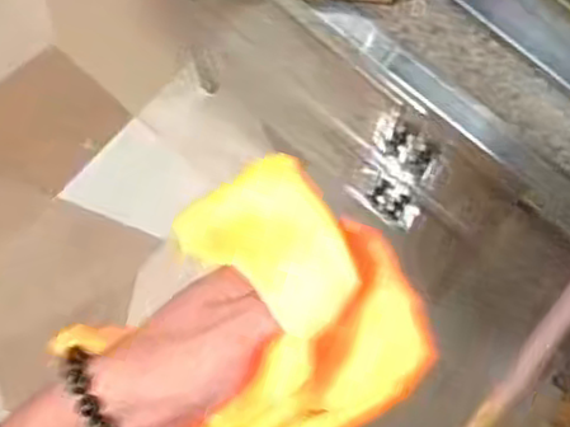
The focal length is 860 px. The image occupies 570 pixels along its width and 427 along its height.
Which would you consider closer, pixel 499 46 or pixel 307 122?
pixel 499 46

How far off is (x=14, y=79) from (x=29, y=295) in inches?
15.24

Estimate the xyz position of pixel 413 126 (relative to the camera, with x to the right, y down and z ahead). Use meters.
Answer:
(0.138, -0.094, 0.922)

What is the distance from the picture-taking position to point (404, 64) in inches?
34.57

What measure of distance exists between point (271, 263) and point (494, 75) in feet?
1.706

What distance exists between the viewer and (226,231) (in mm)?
425

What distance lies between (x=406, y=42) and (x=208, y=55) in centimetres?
69.9

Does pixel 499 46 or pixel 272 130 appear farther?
pixel 272 130

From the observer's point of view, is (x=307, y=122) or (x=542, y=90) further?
(x=307, y=122)

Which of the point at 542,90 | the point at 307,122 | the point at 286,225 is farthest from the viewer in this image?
the point at 307,122

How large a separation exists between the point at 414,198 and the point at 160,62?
0.576m

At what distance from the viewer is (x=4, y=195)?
5.164 feet

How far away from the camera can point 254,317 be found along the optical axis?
41.4cm

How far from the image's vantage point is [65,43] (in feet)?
5.017

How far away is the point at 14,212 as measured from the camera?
1.569 meters

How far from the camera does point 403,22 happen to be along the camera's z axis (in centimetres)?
84.7

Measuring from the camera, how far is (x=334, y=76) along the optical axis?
4.766 ft

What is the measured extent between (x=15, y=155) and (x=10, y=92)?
0.373 ft

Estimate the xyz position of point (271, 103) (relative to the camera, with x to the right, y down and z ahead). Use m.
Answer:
(-0.024, -0.193, 1.501)

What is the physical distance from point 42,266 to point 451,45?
3.246 ft

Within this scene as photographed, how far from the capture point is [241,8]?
4.790 feet

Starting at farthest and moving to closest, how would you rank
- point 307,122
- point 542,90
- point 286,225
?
point 307,122 → point 542,90 → point 286,225

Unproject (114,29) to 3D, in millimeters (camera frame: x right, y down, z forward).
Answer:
(-302, -327, 1528)
